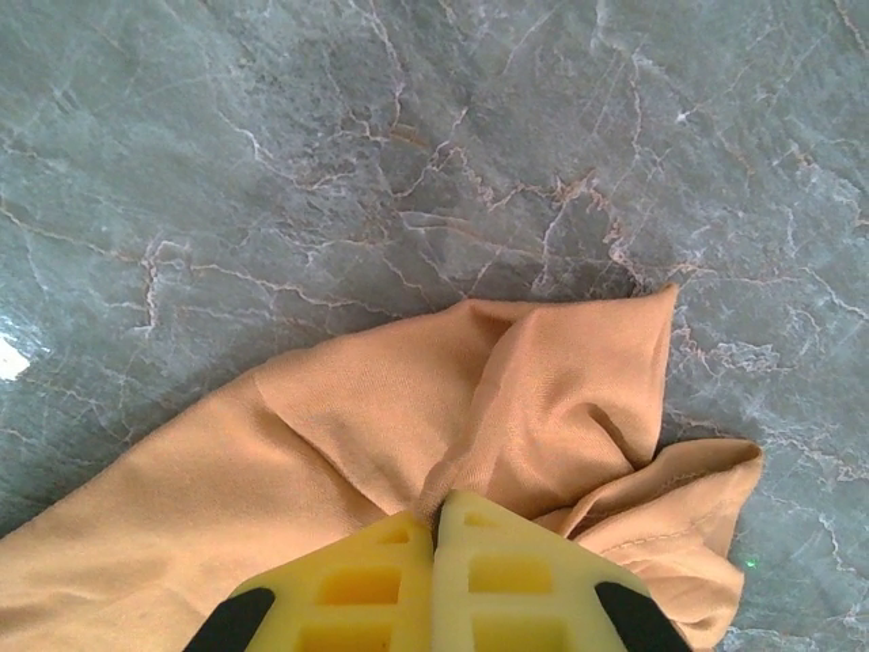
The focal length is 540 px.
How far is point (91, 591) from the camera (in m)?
0.126
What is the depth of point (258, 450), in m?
0.121
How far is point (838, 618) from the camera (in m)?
0.192
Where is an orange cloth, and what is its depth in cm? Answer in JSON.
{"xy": [523, 404], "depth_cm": 12.4}
